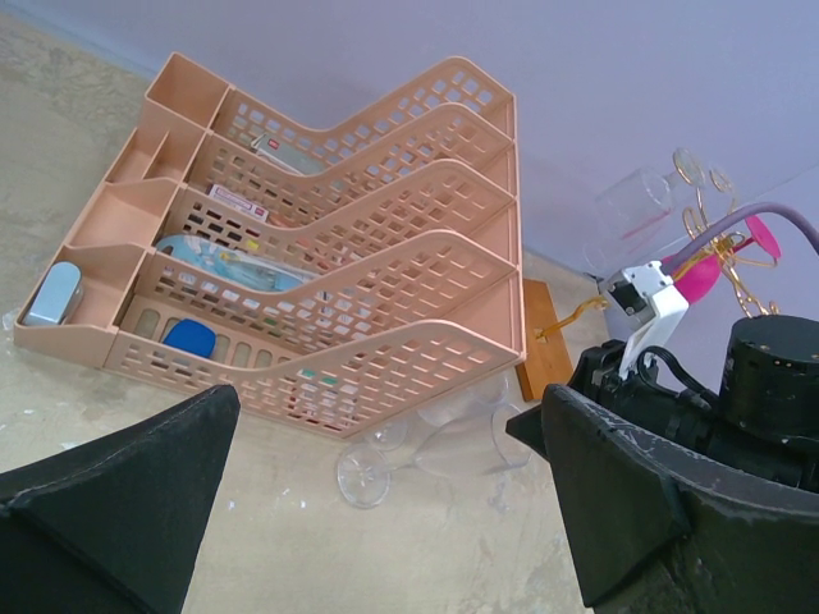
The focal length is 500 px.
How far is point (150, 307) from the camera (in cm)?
48.4
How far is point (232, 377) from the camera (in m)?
0.436
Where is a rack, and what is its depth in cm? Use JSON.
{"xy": [405, 223], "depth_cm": 48.5}
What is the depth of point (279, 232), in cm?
51.2
